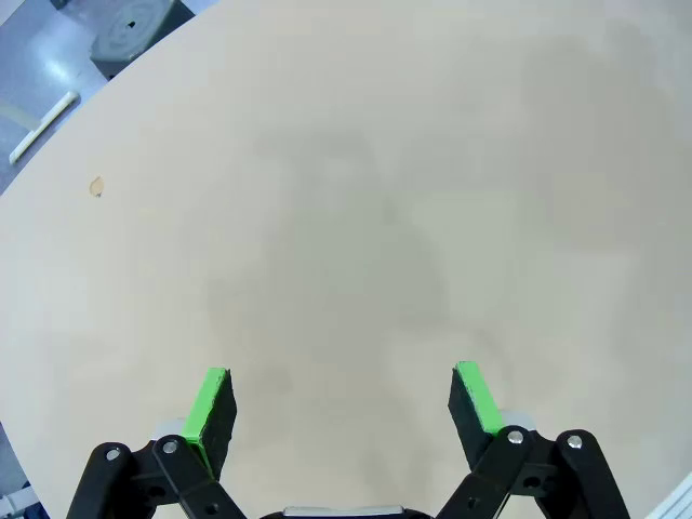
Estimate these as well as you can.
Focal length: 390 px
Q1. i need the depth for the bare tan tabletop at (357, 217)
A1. 10.1 inches

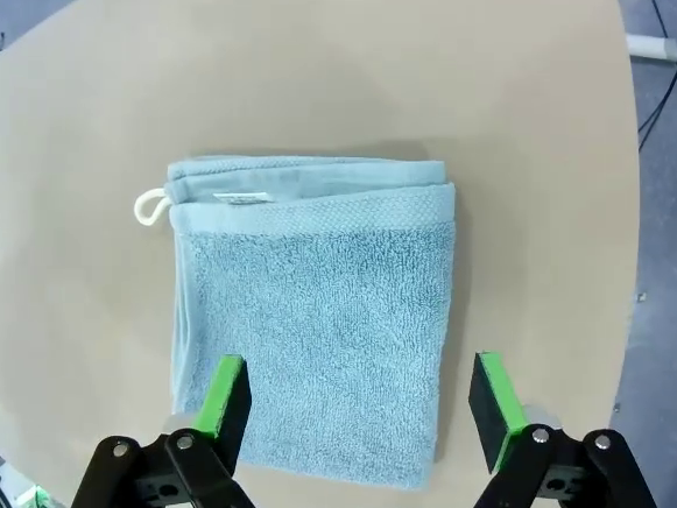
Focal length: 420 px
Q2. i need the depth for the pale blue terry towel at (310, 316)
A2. 9.1 inches

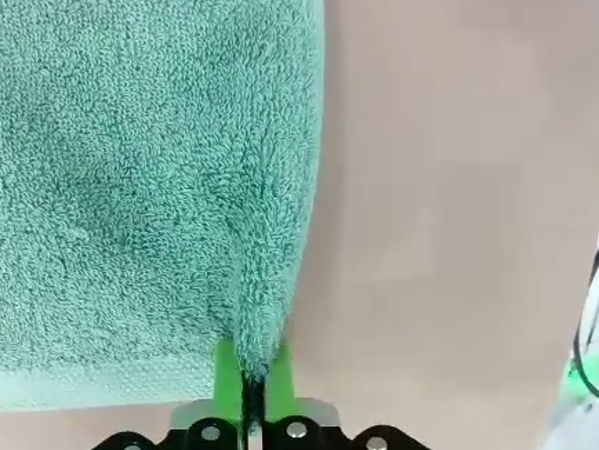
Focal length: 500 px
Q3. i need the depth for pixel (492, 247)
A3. 6.8 inches

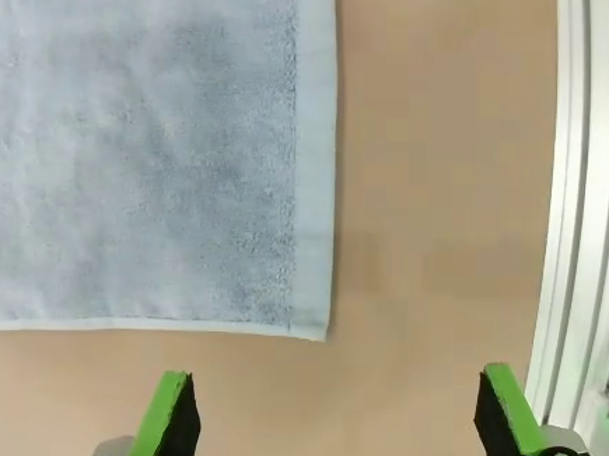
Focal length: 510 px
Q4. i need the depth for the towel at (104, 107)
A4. 9.5 inches

